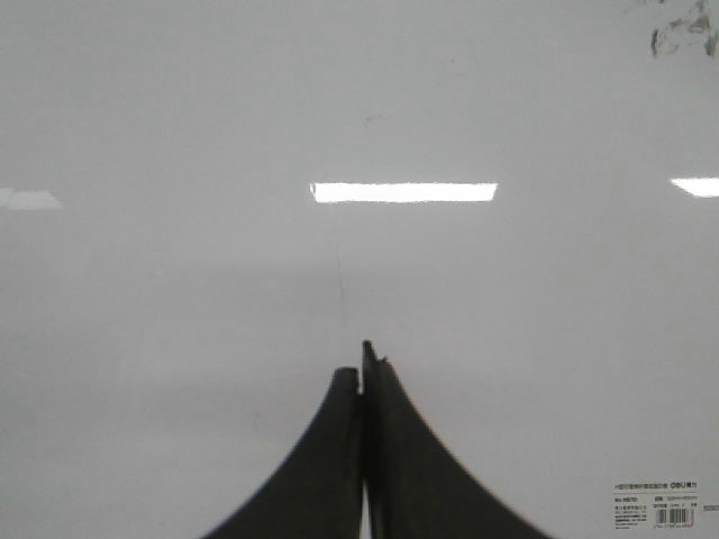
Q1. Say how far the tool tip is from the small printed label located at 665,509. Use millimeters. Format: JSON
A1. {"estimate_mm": 326}

